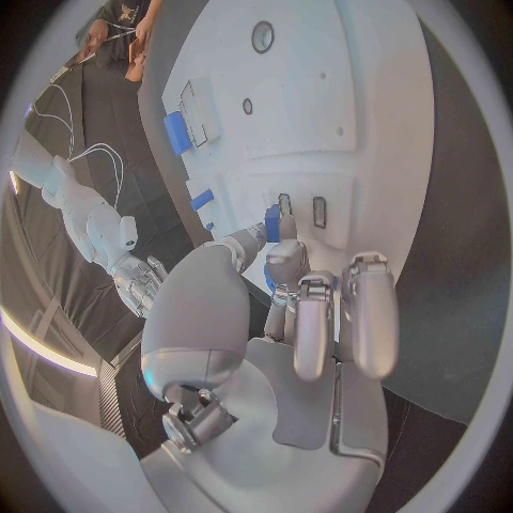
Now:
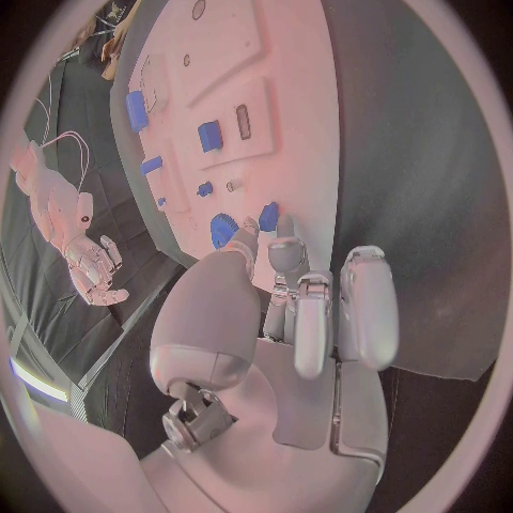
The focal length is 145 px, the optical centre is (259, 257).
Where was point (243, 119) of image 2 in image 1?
[319, 209]
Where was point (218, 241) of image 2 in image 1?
[273, 283]
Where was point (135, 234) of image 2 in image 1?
[171, 226]
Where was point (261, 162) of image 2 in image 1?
[329, 246]
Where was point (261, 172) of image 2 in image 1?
[327, 252]
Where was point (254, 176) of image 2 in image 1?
[320, 252]
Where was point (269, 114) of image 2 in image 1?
[350, 218]
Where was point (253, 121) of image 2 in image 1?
[332, 217]
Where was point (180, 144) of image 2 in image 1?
[234, 186]
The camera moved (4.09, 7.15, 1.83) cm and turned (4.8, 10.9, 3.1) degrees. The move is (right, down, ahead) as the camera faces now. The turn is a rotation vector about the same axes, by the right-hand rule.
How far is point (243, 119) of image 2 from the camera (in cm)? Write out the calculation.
Match in image 1: (319, 209)
Lens distortion: too large to triangulate
Depth by eye ~ 10.5 cm
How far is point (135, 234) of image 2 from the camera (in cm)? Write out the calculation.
Match in image 1: (171, 226)
Lens distortion: too large to triangulate
Depth by eye ~ 90.7 cm
